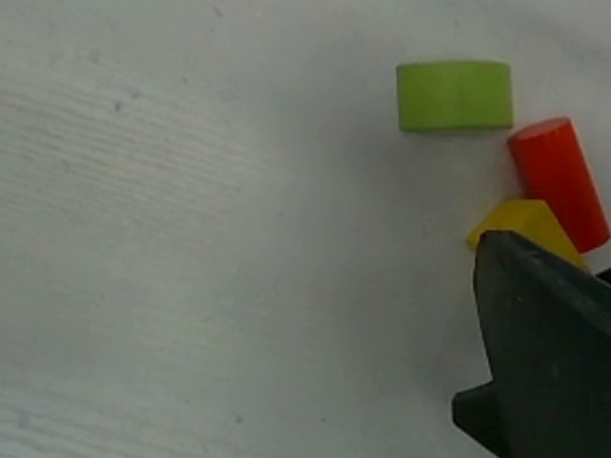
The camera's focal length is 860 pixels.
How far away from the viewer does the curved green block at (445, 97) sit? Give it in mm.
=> 320 millimeters
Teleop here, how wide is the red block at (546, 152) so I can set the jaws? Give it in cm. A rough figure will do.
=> 2 centimeters
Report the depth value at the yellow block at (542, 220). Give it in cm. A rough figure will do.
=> 32 centimeters
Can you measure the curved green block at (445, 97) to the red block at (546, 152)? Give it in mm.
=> 47 millimeters
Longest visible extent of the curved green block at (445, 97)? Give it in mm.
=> 45 millimeters
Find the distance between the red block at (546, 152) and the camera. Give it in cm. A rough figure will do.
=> 33 centimeters
